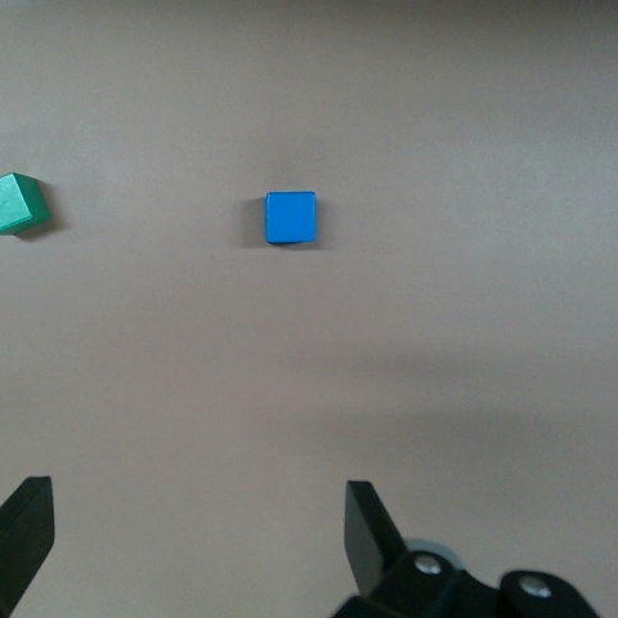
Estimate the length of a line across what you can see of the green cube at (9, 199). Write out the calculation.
Real span ≈ 5.5 cm
Edge pixels: (0, 178), (22, 230)
Span in the image = √((22 − 0)² + (230 − 178)²) = 56 px
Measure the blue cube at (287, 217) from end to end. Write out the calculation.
Real span ≈ 5.0 cm
Edge pixels: (265, 217), (316, 217)
Span in the image = 316 − 265 = 51 px
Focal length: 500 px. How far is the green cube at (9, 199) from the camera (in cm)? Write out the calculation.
Depth = focal length × real span / span in the image = 500 × 5.5 / 56 = 49.1 cm
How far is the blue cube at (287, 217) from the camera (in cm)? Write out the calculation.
Depth = focal length × real span / span in the image = 500 × 5.0 / 51 = 49.0 cm
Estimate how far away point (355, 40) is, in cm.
52.0
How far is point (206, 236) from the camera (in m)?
0.55
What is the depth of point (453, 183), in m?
0.54
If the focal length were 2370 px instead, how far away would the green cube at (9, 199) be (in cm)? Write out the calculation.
Depth = focal length × real span / span in the image = 2370 × 5.5 / 56 = 232.8 cm
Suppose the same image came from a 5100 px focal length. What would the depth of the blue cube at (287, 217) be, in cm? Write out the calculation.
Depth = focal length × real span / span in the image = 5100 × 5.0 / 51 = 500.0 cm
